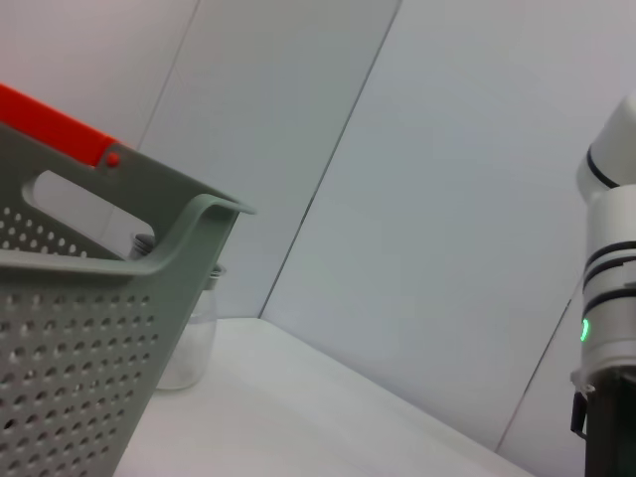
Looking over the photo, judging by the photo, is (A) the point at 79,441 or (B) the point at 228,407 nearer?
(A) the point at 79,441

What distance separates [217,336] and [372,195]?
311mm

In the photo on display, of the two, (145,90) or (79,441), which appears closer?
(79,441)

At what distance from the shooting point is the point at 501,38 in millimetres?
840

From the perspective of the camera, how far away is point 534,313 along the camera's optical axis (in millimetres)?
806

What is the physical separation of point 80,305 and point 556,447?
72.7 centimetres

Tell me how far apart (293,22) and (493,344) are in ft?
1.60

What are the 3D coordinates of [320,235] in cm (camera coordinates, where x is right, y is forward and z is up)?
(1.4, 91.6, 1.2)

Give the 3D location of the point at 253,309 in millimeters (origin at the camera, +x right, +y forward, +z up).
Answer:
(-87, 913, -101)

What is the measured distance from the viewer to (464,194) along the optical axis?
84.6 centimetres

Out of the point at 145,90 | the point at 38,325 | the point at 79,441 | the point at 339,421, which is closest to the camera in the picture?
the point at 38,325

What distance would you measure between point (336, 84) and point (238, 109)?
21.0cm

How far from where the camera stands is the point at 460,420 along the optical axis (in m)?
0.83

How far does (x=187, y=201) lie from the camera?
35.5 cm

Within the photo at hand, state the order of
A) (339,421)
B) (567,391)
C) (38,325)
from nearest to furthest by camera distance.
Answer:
(38,325), (339,421), (567,391)

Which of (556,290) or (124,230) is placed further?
(556,290)

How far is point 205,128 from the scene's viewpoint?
64.1 centimetres

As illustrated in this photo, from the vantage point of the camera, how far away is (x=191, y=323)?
1.737 feet

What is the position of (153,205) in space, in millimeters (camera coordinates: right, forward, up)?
(-95, 365, 23)

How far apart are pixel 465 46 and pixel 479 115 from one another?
0.336 ft

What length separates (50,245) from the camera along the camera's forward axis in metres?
0.39

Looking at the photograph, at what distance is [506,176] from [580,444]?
36.0cm

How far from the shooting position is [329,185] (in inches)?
36.07
